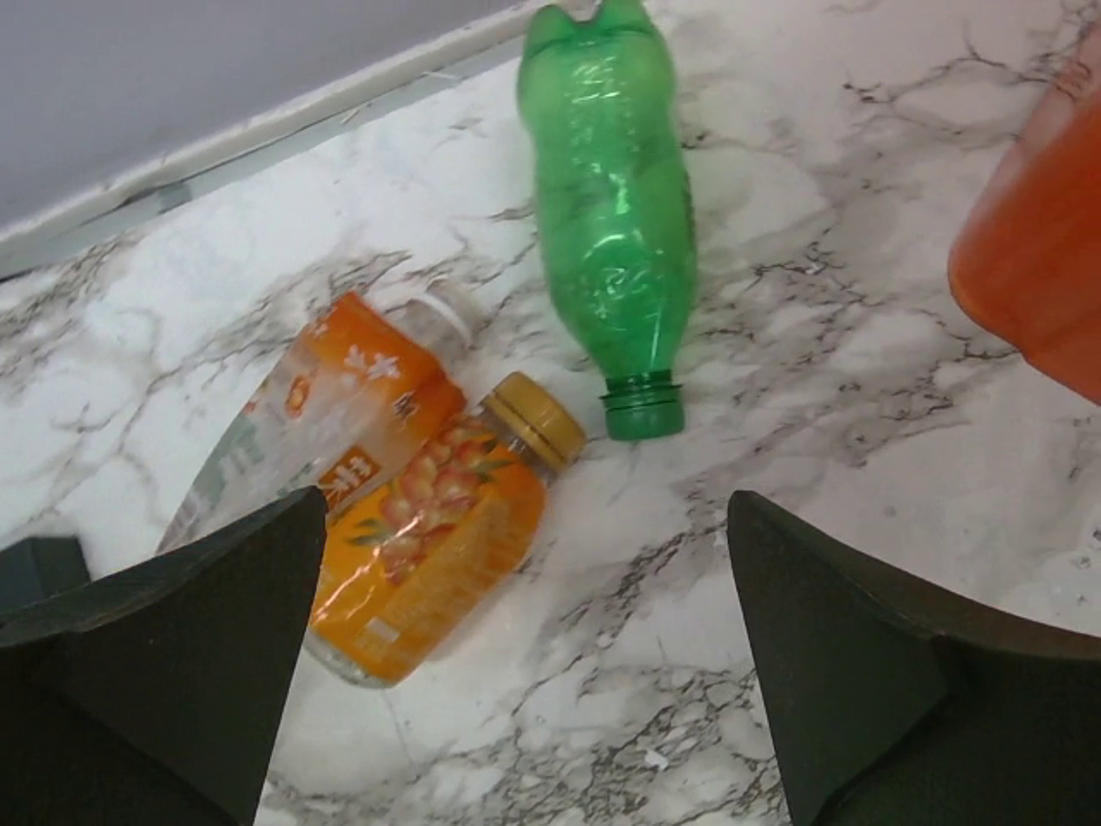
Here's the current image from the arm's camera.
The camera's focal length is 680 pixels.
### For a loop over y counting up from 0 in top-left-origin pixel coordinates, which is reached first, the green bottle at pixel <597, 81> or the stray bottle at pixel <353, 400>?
the green bottle

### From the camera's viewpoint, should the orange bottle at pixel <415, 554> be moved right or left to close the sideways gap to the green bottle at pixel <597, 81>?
right

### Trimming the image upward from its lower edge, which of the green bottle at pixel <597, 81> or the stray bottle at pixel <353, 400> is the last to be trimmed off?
the green bottle

